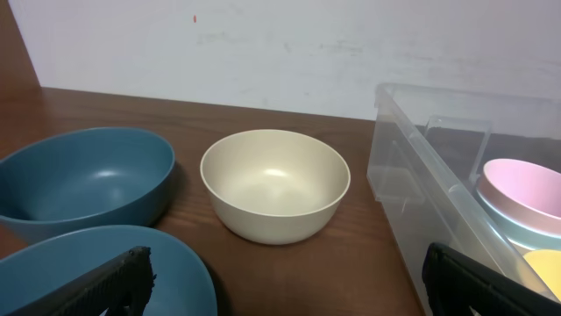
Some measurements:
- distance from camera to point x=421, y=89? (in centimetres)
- 38.3 centimetres from the camera.
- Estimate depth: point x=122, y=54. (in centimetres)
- Estimated at 58.3 centimetres.
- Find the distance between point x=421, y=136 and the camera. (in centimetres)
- Close to 25.9 centimetres.
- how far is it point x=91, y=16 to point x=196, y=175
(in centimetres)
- I get 42.1 centimetres.
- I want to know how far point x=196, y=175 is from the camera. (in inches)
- The depth is 15.7 inches.
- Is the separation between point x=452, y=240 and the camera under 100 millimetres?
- no
